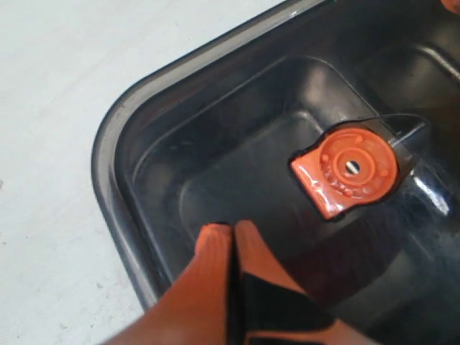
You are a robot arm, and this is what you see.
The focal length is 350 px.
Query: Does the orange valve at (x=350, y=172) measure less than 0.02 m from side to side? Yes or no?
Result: No.
